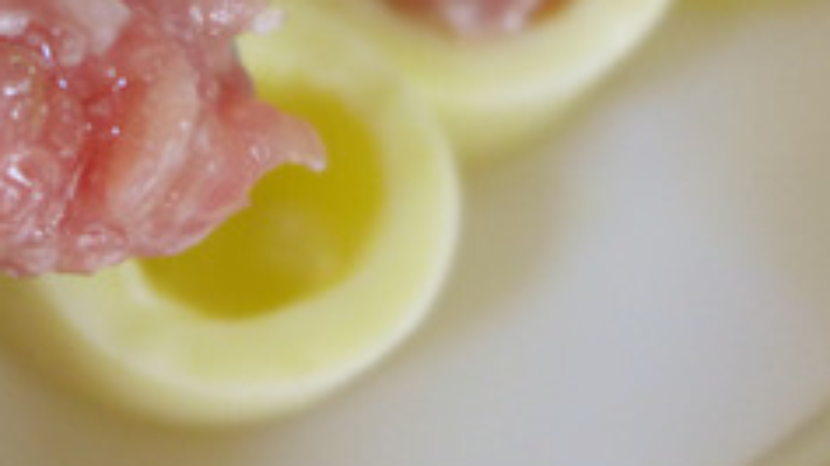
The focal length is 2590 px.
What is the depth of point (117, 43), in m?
0.154
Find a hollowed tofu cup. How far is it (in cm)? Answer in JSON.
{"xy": [267, 257], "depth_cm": 19.3}
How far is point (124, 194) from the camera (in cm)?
15.4
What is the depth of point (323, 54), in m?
0.189
